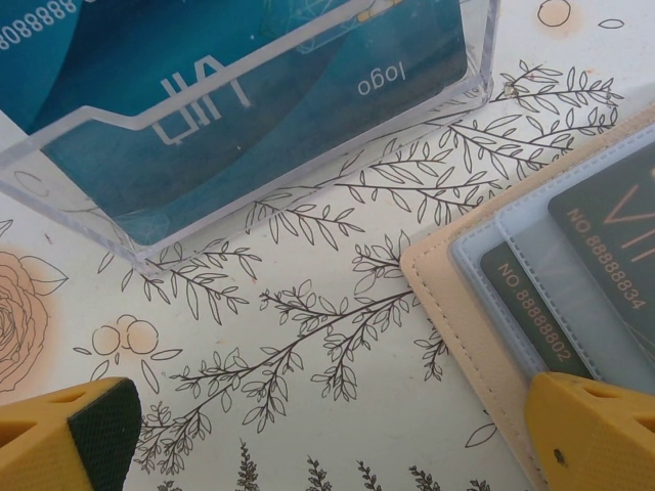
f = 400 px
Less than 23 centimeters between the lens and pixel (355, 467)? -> yes
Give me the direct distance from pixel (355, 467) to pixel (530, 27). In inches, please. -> 4.9 inches
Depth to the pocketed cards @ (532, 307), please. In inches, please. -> 3.7 inches
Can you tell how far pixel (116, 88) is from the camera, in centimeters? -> 7.8 centimeters
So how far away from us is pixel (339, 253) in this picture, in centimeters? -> 10.6 centimeters
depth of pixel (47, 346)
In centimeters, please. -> 11.2 centimeters
